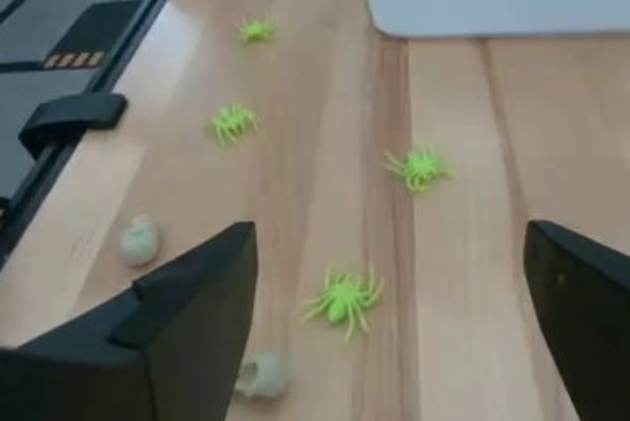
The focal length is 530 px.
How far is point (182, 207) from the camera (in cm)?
25.1
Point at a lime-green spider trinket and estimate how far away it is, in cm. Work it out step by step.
Location: (236, 122)
Opposite edges: (216, 134), (249, 110)
Span in the image = √((249 - 216)² + (134 - 110)²) = 41 px
Physical span ≈ 2.2 cm
Distance = focal length × physical span / span in the image = 530 × 2.2 / 41 = 28.4 cm
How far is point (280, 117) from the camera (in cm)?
29.1
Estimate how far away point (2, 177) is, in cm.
155.7
